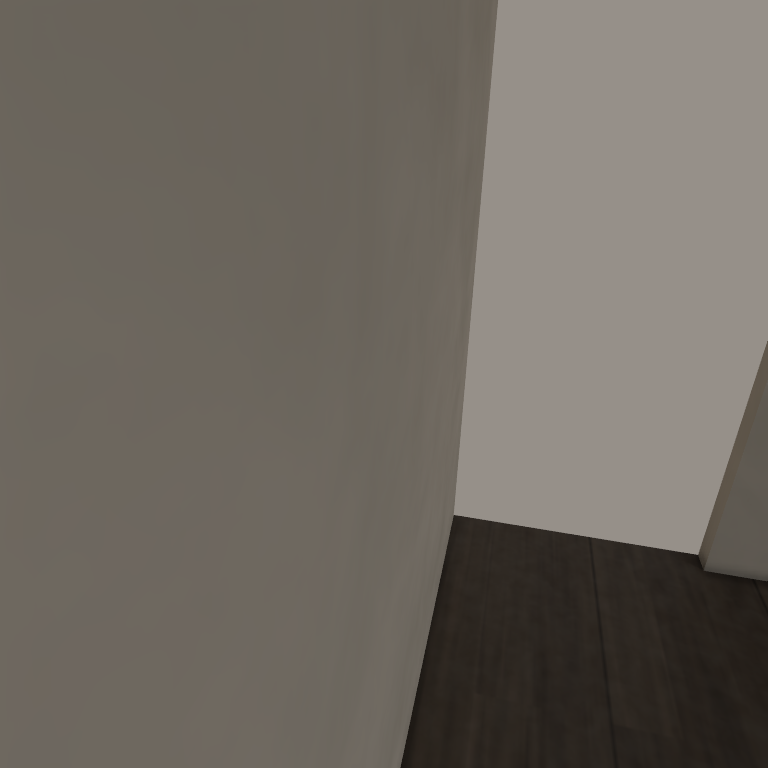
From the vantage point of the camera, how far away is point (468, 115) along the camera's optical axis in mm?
880

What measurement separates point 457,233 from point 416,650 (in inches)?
29.35

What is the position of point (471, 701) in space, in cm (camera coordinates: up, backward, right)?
(-62.8, -115.1, 17.3)

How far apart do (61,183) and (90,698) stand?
13.8 cm

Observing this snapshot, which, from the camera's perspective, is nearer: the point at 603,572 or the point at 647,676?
the point at 647,676

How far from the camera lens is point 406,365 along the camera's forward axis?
605 millimetres

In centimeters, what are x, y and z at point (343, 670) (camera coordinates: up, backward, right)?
(-23.7, -48.2, -3.4)

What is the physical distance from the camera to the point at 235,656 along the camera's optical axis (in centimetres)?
26.0

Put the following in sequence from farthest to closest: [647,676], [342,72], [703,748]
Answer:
[647,676]
[703,748]
[342,72]

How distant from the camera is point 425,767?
3.393 ft

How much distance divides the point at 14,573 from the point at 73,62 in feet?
0.381

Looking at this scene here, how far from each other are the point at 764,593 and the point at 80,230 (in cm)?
171.9

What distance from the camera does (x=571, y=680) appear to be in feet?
3.926

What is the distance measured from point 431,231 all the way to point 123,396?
0.546 m

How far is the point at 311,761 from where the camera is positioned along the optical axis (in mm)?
414

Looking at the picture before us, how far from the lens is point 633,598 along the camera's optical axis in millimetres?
1400

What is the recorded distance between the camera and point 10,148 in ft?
0.387

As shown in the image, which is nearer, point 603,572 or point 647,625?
point 647,625

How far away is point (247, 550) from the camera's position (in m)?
0.259

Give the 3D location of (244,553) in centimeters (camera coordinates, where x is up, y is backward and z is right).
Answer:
(-7.5, -25.6, -6.1)

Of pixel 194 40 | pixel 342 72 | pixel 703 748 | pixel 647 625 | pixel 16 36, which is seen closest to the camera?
pixel 16 36

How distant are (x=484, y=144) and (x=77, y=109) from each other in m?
1.202
